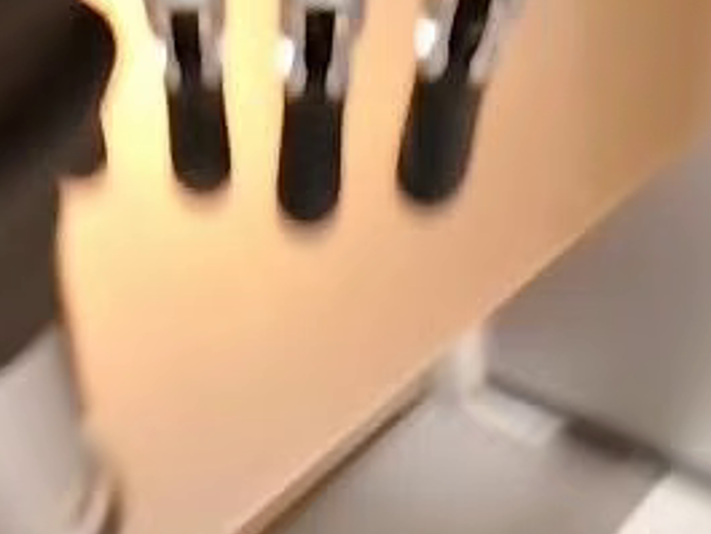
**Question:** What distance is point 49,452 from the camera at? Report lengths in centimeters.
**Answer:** Approximately 17.7 cm.

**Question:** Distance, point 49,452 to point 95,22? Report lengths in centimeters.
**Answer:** Approximately 9.9 cm.

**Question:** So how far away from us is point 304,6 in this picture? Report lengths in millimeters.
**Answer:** Approximately 170 mm.

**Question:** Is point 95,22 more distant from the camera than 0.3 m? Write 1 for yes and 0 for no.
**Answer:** 0

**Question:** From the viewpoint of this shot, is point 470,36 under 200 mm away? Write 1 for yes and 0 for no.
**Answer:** 1

